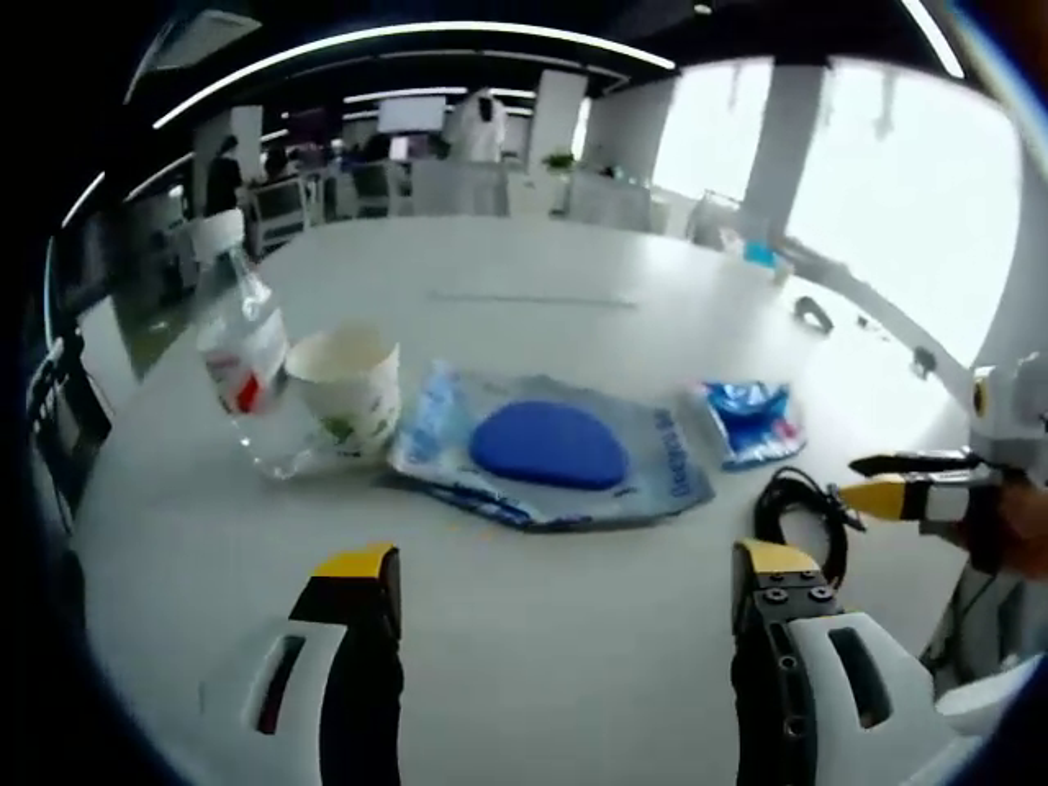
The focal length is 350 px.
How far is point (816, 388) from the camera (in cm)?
41.1
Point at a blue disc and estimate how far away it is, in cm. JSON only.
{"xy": [547, 442], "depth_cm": 24.3}
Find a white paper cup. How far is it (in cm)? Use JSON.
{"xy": [344, 367], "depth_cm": 19.5}
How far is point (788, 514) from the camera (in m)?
0.230
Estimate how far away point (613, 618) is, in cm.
16.3
